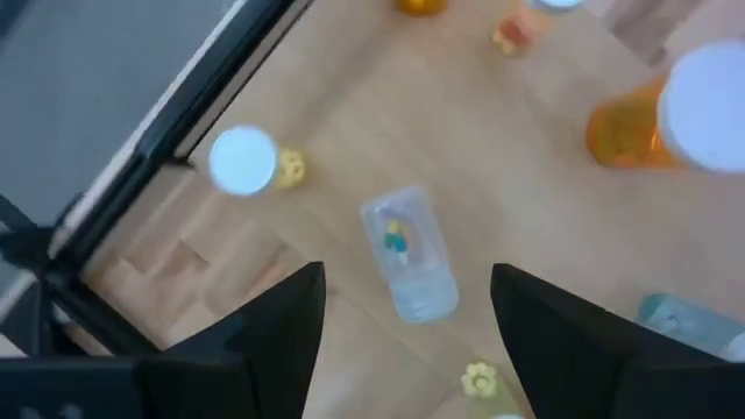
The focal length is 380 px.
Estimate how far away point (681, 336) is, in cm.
17.6
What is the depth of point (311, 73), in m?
0.199
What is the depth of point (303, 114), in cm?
20.1
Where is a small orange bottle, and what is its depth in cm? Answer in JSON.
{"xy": [671, 126], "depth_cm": 13.0}
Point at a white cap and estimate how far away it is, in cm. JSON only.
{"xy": [702, 100], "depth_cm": 12.8}
